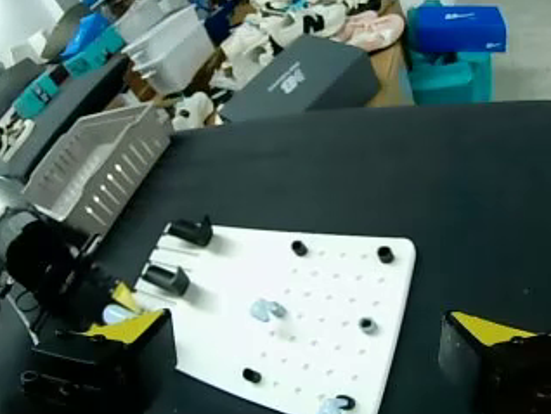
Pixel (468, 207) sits 28.2 cm from the camera.
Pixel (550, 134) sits 27.7 cm from the camera.
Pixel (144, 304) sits 38.4 cm from the camera.
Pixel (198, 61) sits 183.6 cm from the camera.
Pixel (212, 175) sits 48.7 cm from the camera.
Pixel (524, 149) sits 28.4 cm from the camera.
